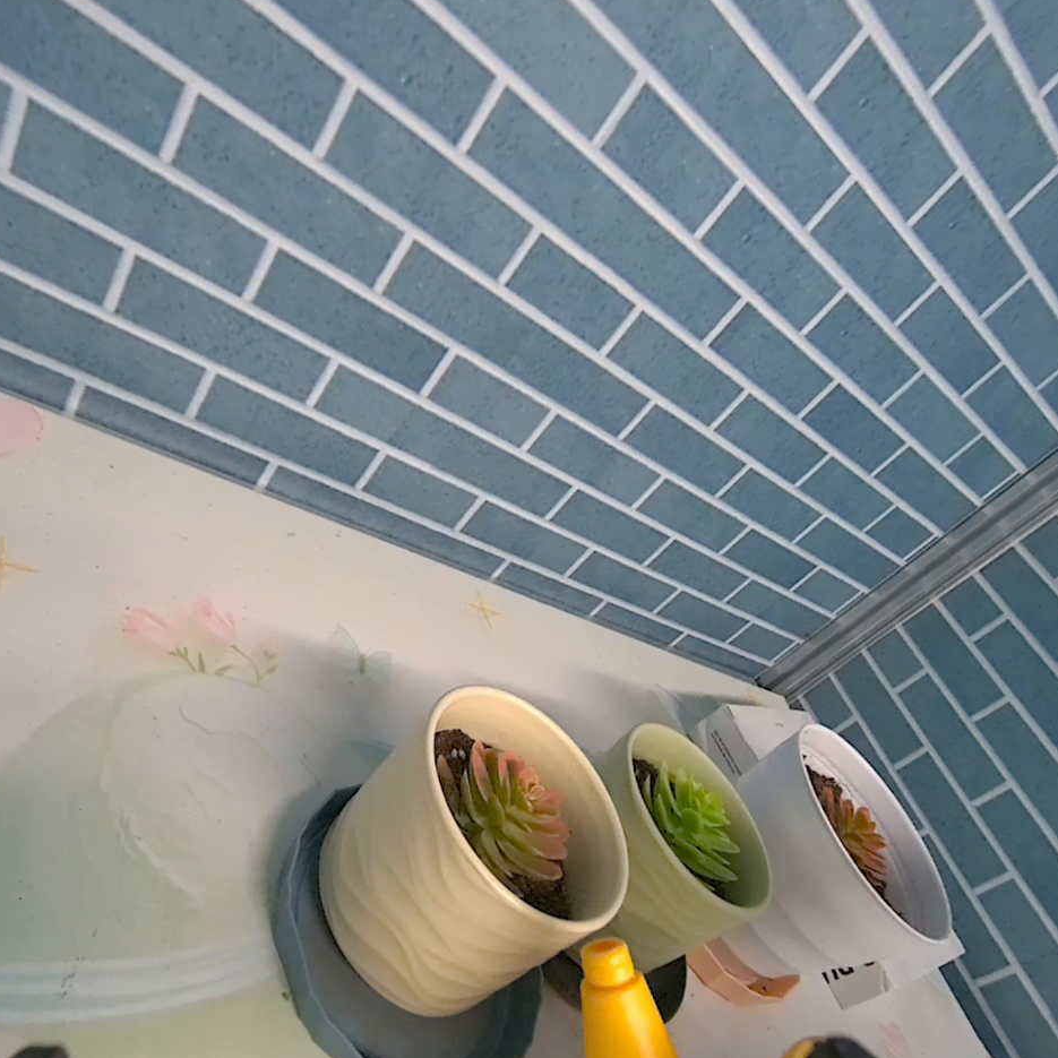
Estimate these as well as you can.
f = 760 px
The wide white pot @ (440, 935) is roughly 5 inches across.
The estimated distance from the succulent @ (515, 832) to the wide white pot @ (440, 935) is 2 inches.
From the viewpoint of this photo, the succulent @ (515, 832) is 12 inches away.
